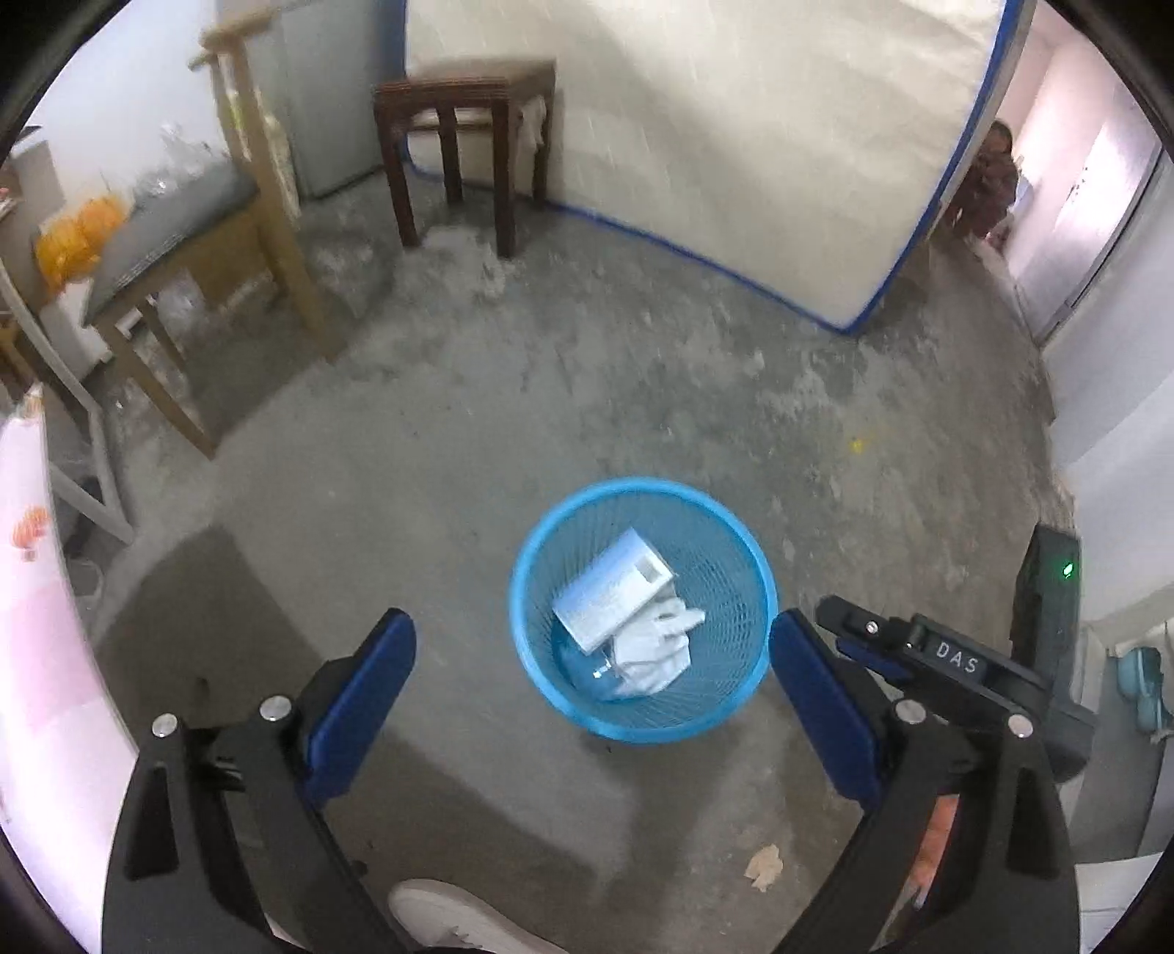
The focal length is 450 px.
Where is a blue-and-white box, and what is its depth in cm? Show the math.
Position in the image: (629, 571)
Edges: (568, 629), (655, 549)
Size in pixels = sqrt((655 - 568)^2 + (629 - 549)^2) = 118 px
Physical size ≈ 13.1 cm
Depth = focal length * physical size / size in pixels = 450 * 13.1 / 118 = 50.0 cm
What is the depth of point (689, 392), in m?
0.78
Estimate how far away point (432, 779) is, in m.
0.48
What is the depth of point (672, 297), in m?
0.89
